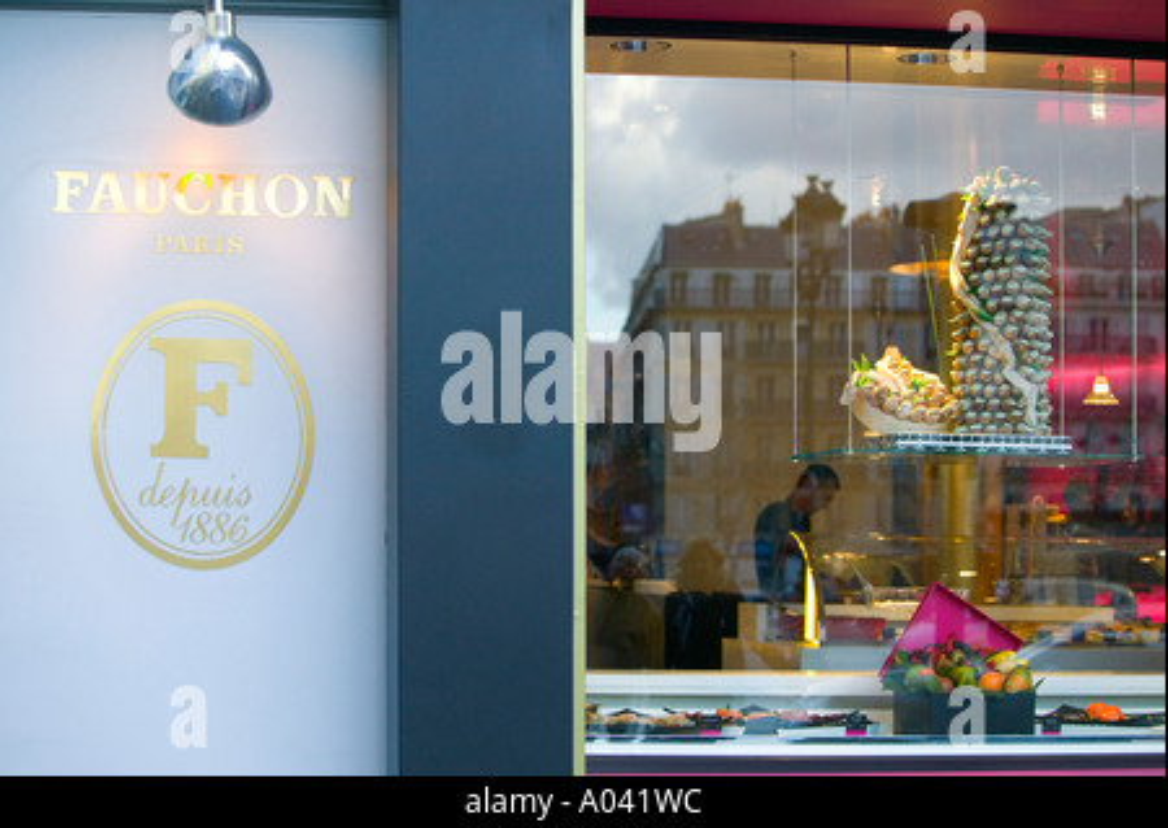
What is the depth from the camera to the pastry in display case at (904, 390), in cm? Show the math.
Edges: (840, 399), (953, 399)
True size across the line of sight ≈ 33.2 cm
Apparent size = 953 - 840 = 113 px
Focal length ≈ 1550 px
Depth = focal length · true size / apparent size = 1550 · 33.2 / 113 = 455.4 cm
